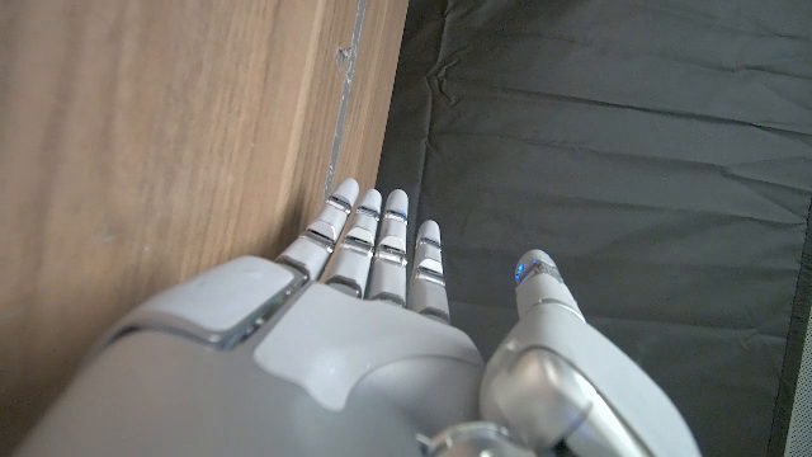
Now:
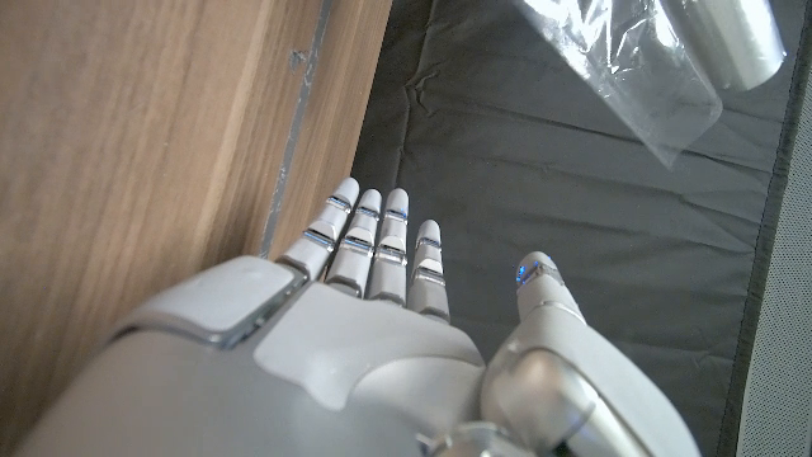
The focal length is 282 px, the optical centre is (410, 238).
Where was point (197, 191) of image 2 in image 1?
[272, 189]
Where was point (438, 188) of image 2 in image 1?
[465, 177]
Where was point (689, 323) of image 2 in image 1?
[735, 301]
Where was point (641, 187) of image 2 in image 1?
[678, 162]
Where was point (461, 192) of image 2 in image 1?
[488, 179]
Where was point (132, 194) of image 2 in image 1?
[230, 193]
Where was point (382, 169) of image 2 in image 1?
[408, 162]
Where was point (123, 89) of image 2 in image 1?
[225, 94]
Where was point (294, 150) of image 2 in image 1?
[339, 146]
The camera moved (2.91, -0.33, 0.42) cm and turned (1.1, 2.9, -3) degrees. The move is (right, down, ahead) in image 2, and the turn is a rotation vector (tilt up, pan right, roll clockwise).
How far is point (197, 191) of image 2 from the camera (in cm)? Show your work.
Match in image 1: (272, 189)
Lens distortion: small
Without the rotation = (272, 189) rotated by (-1.1, -2.9, 3) degrees = (257, 186)
Shift in x = 257 - 197 = 60 px
Pixels from centre = 257 - 410 = -153 px
Depth = (focal length * move right - pixels from centre * move ahead) / shift = (282 * 2.91 - (-153) * 0.42) / 60 = (820.62 - (-64.26)) / 60 = 884.88 / 60 = 14.7 cm
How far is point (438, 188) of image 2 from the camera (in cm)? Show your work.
Match in image 1: (465, 177)
Lens distortion: small
Without the rotation = (465, 177) rotated by (-1.1, -2.9, 3) degrees = (453, 186)
Shift in x = 453 - 438 = 15 px
Pixels from centre = 453 - 410 = 43 px
Depth = (focal length * move right - pixels from centre * move ahead) / shift = (282 * 2.91 - 43 * 0.42) / 15 = (820.62 - 18.06) / 15 = 802.56 / 15 = 53.5 cm
